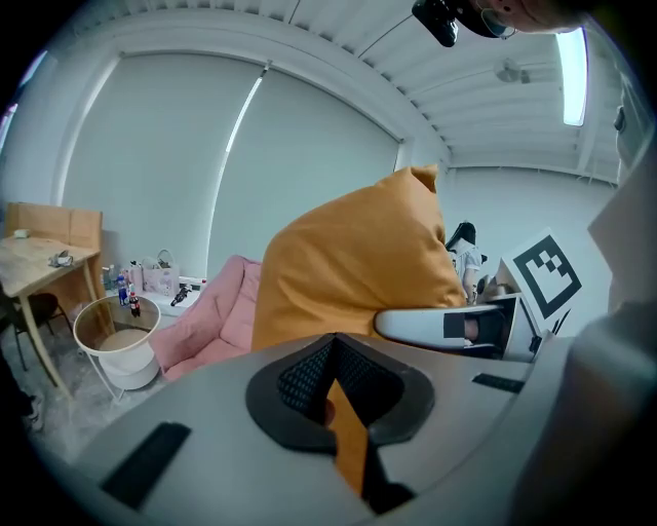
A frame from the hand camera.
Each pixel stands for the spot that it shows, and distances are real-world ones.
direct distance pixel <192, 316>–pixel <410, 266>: 937mm
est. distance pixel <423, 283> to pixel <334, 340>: 88mm
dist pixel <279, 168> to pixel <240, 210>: 467mm
